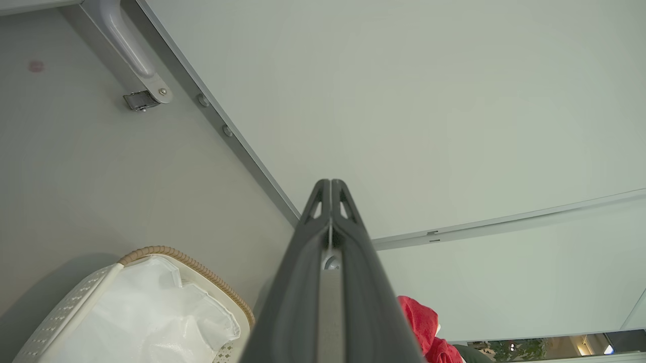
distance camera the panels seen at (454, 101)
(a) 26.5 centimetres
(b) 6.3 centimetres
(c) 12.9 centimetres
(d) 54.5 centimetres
(d)
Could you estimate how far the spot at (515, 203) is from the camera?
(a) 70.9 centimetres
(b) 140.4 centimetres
(a)
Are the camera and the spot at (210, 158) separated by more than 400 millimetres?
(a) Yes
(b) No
(a)
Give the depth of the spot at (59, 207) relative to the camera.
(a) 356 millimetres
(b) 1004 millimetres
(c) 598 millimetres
(a)
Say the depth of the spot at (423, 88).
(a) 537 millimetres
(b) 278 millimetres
(a)
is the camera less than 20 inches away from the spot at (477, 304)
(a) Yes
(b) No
(b)
